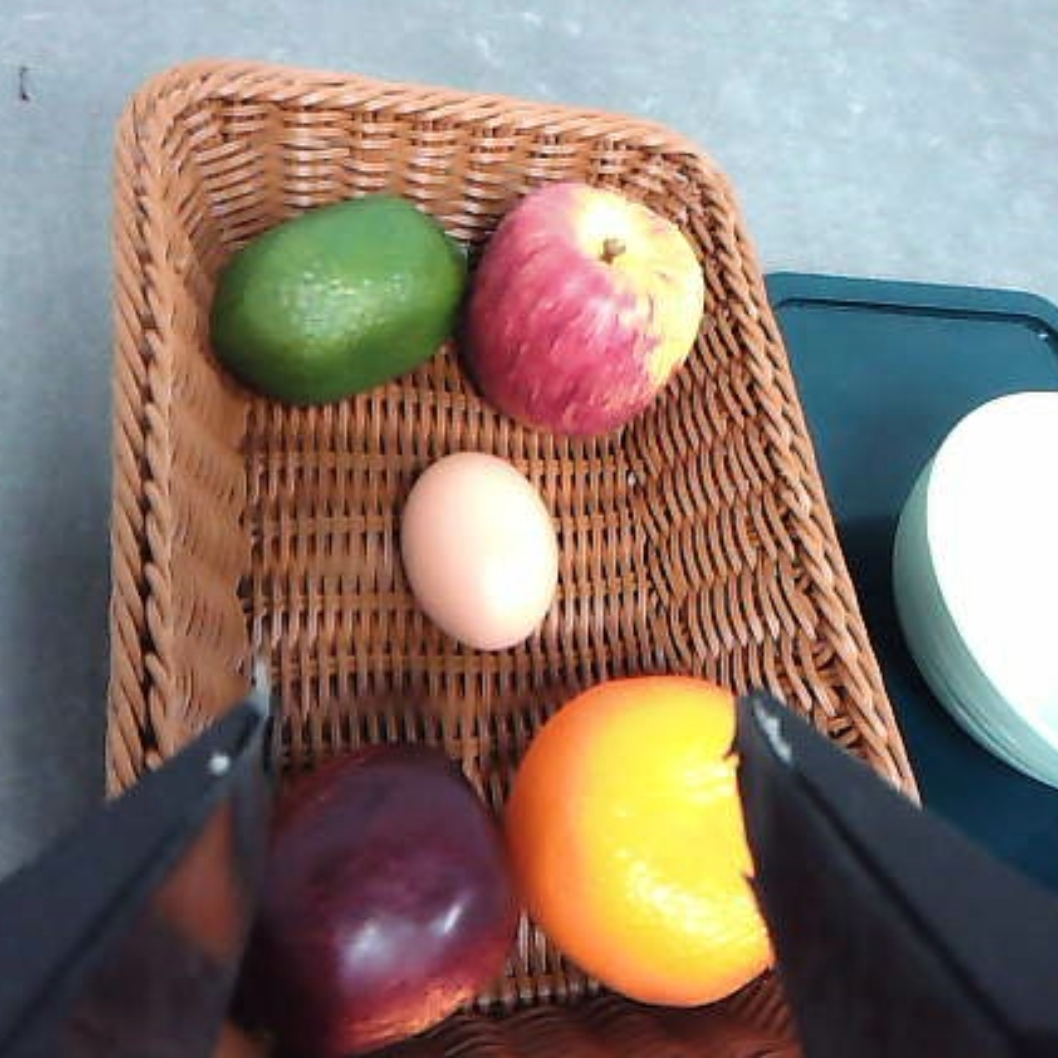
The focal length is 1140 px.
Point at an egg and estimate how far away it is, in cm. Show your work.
Pixel: (478, 554)
Edges: (479, 453), (479, 649)
Size in the image = 649 - 453 = 196 px
True size ≈ 5.6 cm
Depth = focal length * true size / size in the image = 1140 * 5.6 / 196 = 32.6 cm
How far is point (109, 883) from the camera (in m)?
0.088
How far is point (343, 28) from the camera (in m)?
0.457
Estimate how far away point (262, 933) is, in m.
0.241
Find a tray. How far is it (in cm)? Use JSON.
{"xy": [888, 380], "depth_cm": 45.6}
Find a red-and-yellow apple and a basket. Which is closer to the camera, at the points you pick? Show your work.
Red-and-yellow apple: at (584, 305), depth ≈ 32.4 cm
Basket: at (187, 483), depth ≈ 29.4 cm
Compare the depths: 29.4 < 32.4
Closer to the camera: basket
